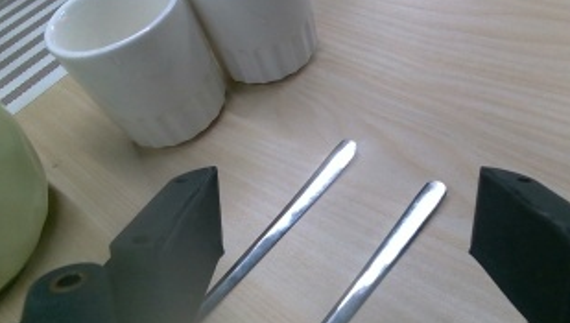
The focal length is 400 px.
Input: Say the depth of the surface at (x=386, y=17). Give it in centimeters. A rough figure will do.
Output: The camera is 25 centimeters from the surface at (x=386, y=17).
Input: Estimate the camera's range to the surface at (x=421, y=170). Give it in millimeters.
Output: Close to 177 millimeters.
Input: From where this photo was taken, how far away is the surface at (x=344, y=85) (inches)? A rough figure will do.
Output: The camera is 9 inches from the surface at (x=344, y=85).
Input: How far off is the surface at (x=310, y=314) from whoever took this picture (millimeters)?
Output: About 152 millimeters from the camera.
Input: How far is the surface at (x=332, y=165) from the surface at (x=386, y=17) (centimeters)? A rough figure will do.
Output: About 11 centimeters.
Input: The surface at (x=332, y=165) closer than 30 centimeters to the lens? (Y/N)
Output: Y
